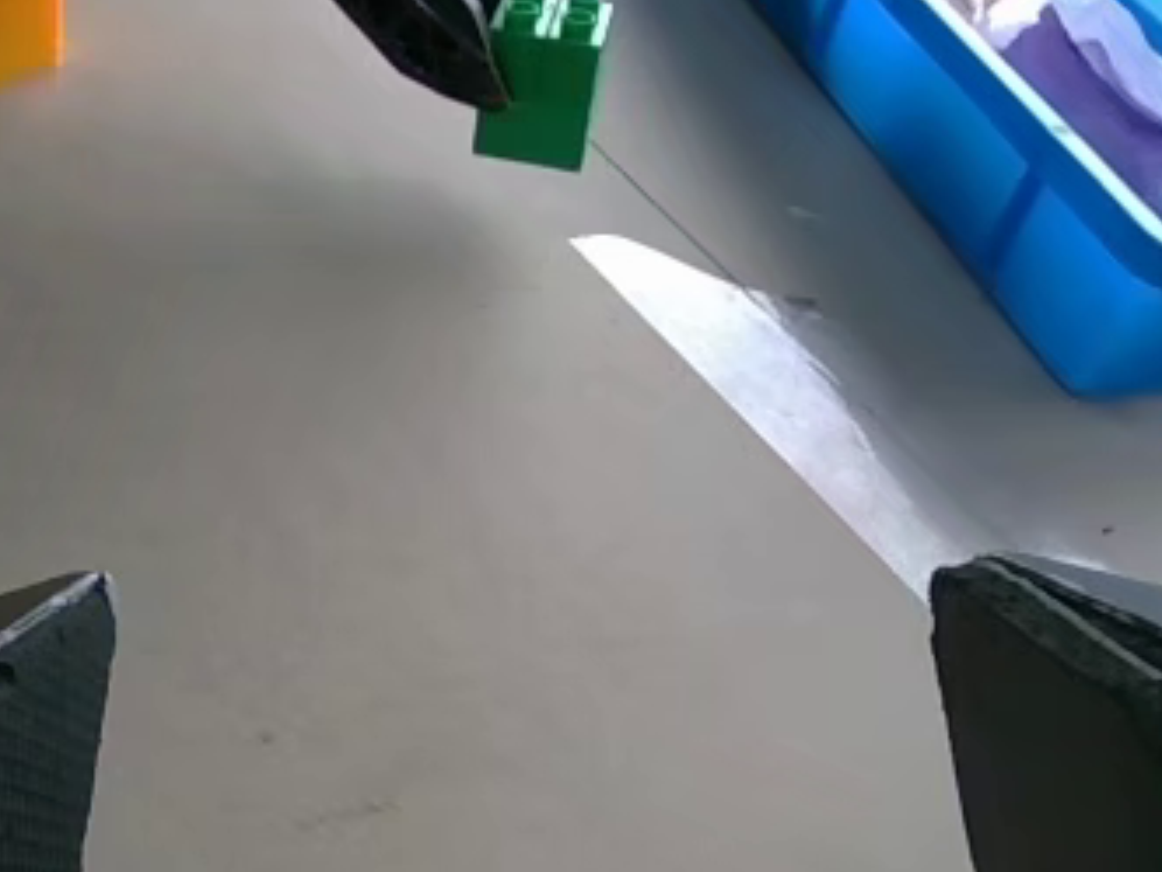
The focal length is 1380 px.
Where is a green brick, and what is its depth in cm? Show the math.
Pixel: (551, 40)
Edge pixels: (498, 66), (598, 84)
Apparent size = sqrt((598 - 498)^2 + (84 - 66)^2) = 102 px
Real size ≈ 2.7 cm
Depth = focal length * real size / apparent size = 1380 * 2.7 / 102 = 36.5 cm
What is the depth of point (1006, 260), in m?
0.392
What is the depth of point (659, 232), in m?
0.391
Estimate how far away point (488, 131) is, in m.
0.377
